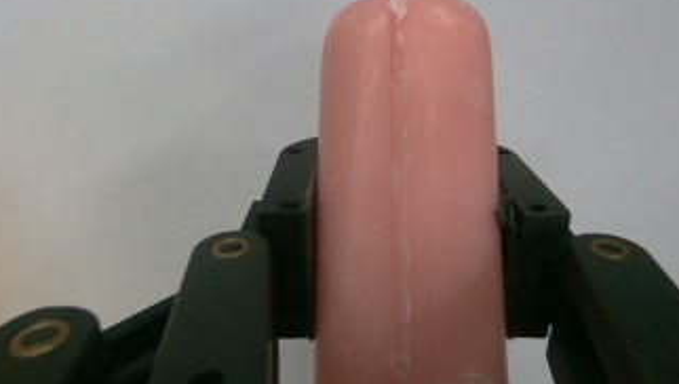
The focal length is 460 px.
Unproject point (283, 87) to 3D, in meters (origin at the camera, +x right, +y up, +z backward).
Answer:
(-0.023, 0.044, -0.193)

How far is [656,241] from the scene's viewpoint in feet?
0.573

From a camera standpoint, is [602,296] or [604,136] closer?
[602,296]

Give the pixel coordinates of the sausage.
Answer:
(403, 220)

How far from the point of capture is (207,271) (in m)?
0.071

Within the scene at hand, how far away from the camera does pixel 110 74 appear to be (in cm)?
19.4

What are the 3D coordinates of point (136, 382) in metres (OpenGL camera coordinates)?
(-0.028, -0.027, -0.066)

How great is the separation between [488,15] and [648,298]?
0.580 ft

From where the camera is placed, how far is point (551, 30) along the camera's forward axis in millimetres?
205

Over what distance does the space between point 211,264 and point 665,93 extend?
215 millimetres

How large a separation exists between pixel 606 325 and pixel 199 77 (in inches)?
6.99

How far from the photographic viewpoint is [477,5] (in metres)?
0.209

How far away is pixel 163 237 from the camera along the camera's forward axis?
0.566 feet

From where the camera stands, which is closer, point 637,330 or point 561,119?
point 637,330

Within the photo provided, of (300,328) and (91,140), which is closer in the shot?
(300,328)

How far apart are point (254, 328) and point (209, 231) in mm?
120

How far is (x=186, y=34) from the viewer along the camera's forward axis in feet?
0.659

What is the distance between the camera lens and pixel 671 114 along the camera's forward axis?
19.3 cm
